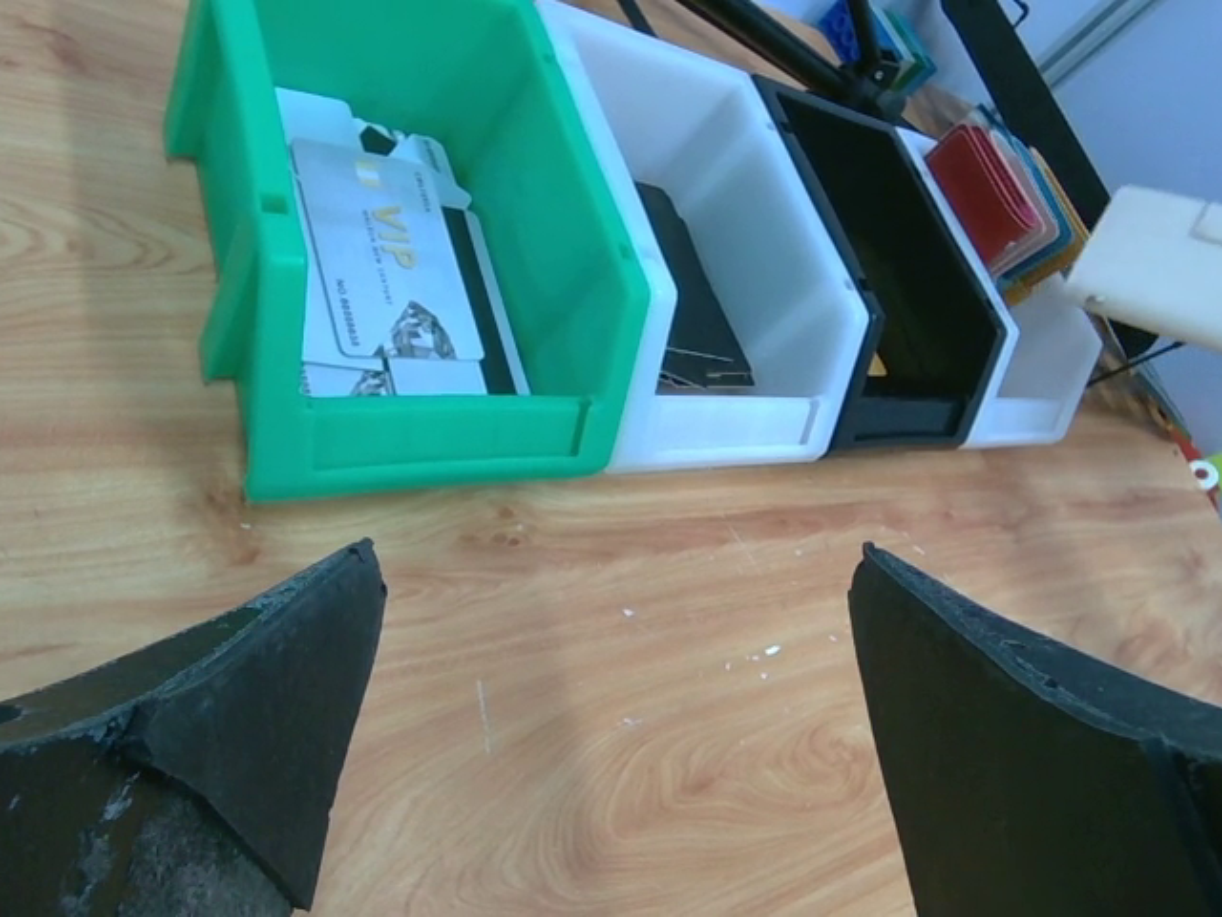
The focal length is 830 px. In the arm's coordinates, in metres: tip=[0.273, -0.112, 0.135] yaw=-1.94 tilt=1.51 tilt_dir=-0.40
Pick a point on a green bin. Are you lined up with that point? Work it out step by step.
Green bin: pixel (443, 71)
Where the gripper would land, going straight down: (392, 741)
Offset right in the image ≈ -0.040 m, ignoring height (the point only appears right of the landing spot because of the viewpoint)
Offset up in the image ≈ 0.236 m
Image right, in the arm's axes = (cos(yaw), sin(yaw)) = (cos(-1.94), sin(-1.94)) = (-0.361, -0.933)
Image up, in the arm's axes = (-sin(yaw), cos(yaw)) = (0.933, -0.361)
Move = offset right · image right + offset up · image up = -0.040 · (-0.361, -0.933) + 0.236 · (0.933, -0.361) = (0.235, -0.048) m
Target = tip + move = (0.273, -0.112) + (0.235, -0.048) = (0.508, -0.160) m
Length of the move = √(0.235² + (-0.048)²) = 0.240 m
Lined up (within 0.02 m)? 0.240 ≥ 0.02, so no
